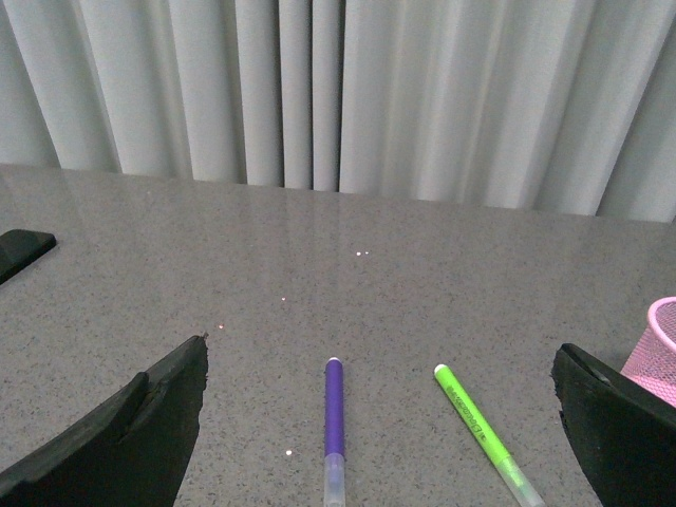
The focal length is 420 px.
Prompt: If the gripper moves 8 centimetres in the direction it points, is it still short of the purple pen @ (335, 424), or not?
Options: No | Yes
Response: Yes

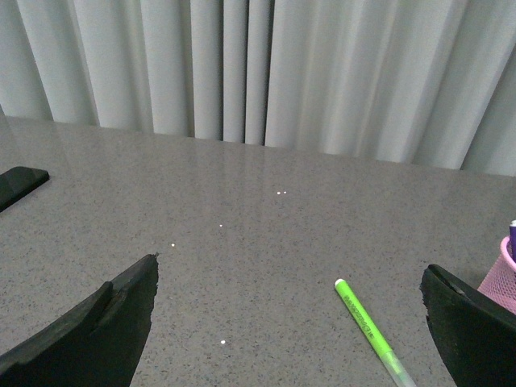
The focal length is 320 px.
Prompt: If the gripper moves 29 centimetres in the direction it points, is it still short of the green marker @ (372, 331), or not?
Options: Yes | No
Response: No

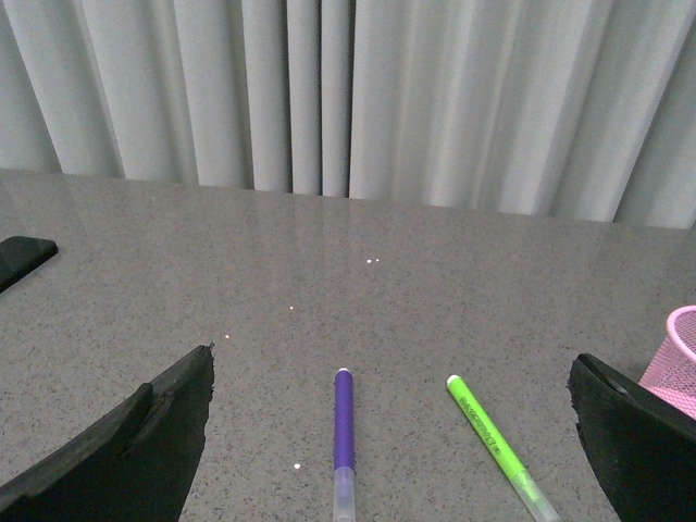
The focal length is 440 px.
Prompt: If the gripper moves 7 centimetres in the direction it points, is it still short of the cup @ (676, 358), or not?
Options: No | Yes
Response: Yes

